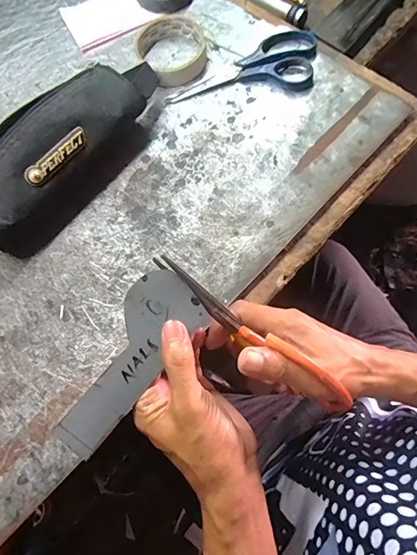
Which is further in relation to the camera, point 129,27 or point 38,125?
point 129,27

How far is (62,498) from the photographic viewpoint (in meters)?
1.131

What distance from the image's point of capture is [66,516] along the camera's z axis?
44.10 inches

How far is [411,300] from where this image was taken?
1300mm

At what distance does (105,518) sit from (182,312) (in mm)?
1125

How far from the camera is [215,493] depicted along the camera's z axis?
10.68 inches

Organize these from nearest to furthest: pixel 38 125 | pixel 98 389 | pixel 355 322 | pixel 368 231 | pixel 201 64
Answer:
1. pixel 98 389
2. pixel 38 125
3. pixel 201 64
4. pixel 355 322
5. pixel 368 231

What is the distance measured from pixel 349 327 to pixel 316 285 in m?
0.114

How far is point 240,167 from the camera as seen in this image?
17.30 inches

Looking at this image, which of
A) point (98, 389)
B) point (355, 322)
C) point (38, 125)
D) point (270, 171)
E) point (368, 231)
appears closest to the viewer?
point (98, 389)

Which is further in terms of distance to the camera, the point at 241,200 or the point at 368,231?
the point at 368,231

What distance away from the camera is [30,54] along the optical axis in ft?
1.669

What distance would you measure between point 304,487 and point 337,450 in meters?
0.052

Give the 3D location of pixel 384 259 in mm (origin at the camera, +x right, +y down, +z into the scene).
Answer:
(573, -60, 1315)

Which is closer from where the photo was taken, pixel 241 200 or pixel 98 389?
pixel 98 389

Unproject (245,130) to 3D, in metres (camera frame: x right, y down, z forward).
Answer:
(0.041, -0.165, 0.453)

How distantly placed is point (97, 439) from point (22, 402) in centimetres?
13.8

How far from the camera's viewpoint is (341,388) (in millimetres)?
286

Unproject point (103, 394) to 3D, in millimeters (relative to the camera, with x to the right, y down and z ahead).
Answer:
(-74, 83, 284)

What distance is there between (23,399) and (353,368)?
0.979 feet

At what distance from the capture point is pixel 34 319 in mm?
405

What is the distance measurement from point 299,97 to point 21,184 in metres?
0.314

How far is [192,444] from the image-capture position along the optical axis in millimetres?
270
